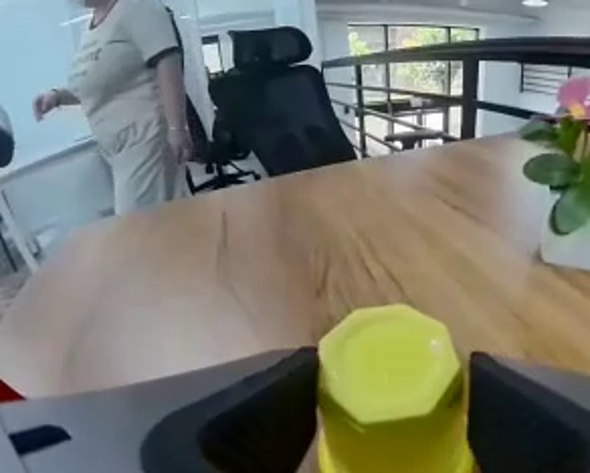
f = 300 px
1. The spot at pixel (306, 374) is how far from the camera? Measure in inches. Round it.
About 4 inches from the camera.
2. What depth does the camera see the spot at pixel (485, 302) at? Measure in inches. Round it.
Somewhere near 7 inches.
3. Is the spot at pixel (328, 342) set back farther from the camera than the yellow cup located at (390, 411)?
Yes.
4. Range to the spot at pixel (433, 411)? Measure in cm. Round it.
It's about 8 centimeters away.
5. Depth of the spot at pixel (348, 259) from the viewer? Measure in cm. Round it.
Somewhere near 27 centimeters.
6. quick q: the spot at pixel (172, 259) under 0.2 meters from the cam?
No.
